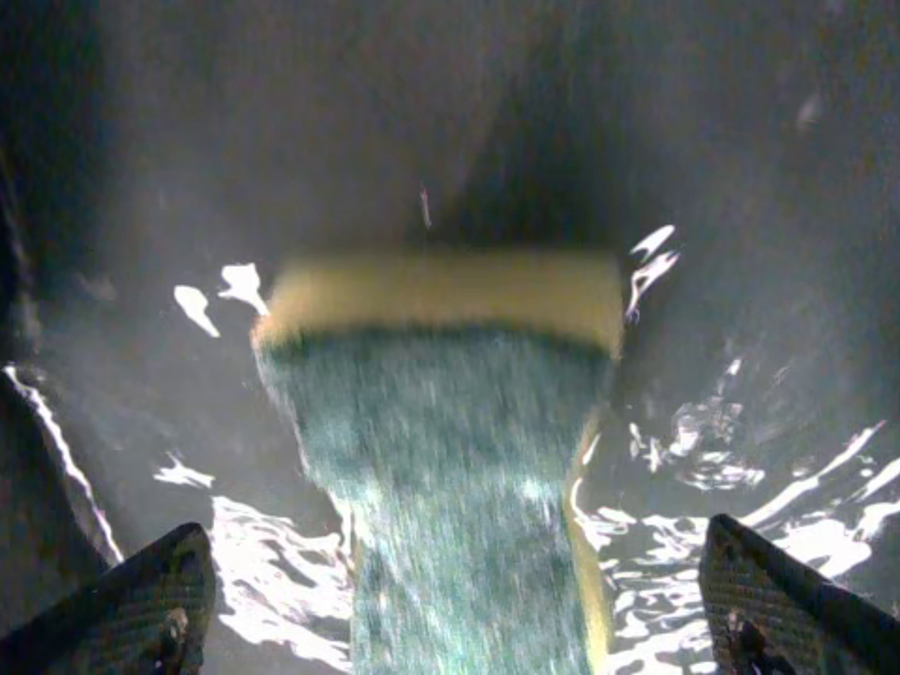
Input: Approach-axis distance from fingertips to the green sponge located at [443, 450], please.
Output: 0.9 cm
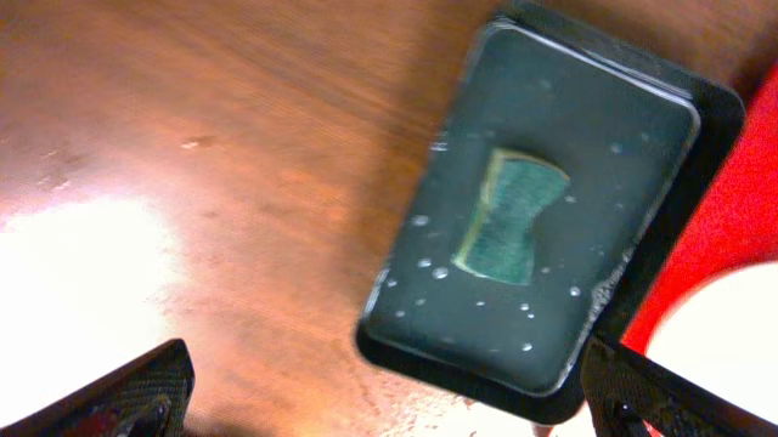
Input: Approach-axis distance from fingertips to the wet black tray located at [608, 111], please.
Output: 22.8 cm
